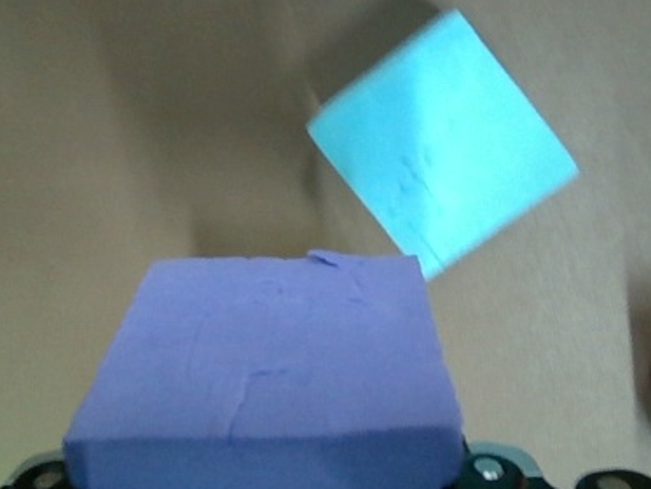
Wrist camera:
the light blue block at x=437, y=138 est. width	6 centimetres.
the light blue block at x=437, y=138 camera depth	21 centimetres.
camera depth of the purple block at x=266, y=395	11 centimetres.
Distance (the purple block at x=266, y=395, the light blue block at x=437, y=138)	11 centimetres.
